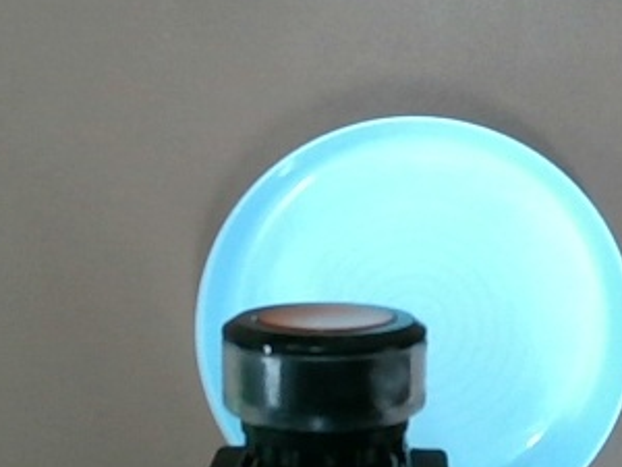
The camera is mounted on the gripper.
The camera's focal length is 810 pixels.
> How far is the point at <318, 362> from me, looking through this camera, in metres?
0.126 m.
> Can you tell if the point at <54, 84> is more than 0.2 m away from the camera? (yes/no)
Yes.
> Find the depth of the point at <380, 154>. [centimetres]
34.1 cm.
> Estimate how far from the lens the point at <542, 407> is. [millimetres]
345 mm.
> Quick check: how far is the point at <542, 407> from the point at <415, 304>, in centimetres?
7.2 cm.
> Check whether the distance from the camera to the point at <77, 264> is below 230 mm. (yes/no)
No.
